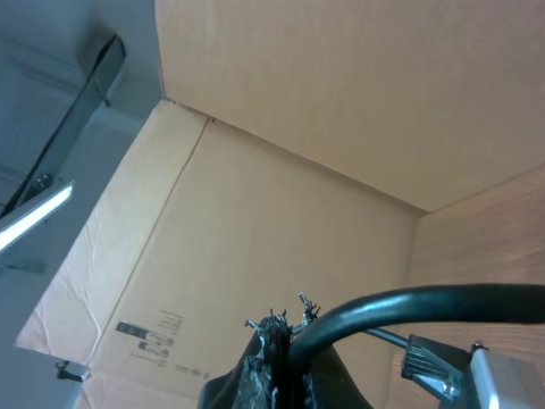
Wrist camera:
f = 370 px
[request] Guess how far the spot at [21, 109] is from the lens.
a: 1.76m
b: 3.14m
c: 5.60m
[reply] b
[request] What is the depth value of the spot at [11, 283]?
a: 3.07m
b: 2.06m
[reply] a
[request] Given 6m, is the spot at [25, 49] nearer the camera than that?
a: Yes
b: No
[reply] a
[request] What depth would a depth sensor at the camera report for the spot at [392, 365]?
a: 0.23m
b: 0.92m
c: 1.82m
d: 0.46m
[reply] b
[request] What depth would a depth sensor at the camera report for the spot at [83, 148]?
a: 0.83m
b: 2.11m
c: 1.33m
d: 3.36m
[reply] d
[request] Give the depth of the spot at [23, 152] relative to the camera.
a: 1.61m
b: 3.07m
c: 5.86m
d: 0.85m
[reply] b
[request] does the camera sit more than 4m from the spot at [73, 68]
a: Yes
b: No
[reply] b
